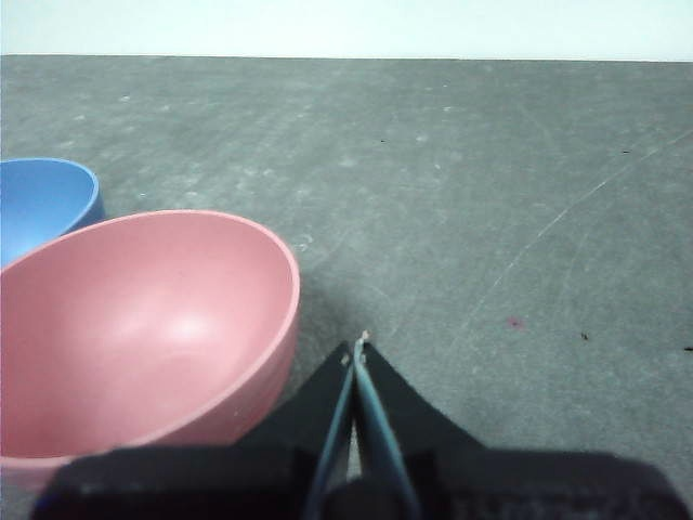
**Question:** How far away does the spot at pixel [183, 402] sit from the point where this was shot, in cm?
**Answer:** 25.3

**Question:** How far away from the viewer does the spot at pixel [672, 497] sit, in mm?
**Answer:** 54

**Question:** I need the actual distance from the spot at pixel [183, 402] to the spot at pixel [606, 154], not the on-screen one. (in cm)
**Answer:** 41.1

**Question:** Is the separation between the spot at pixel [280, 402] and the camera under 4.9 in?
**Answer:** No

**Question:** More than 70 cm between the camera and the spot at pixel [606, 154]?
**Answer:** No

